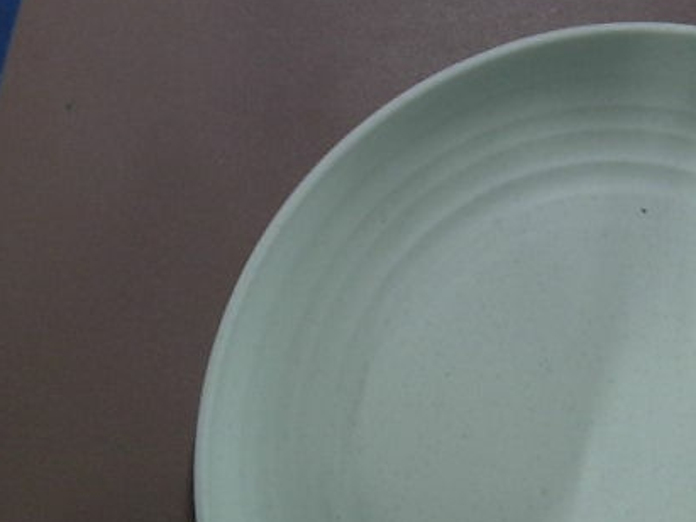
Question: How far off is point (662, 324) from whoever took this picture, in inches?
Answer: 8.4 in.

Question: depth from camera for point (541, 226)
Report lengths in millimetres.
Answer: 214 mm.

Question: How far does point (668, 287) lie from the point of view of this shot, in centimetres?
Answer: 21.5 cm.

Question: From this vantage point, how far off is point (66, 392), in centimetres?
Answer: 21.9 cm.

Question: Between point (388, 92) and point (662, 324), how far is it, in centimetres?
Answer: 10.1 cm.

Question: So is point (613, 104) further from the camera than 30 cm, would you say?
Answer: No.

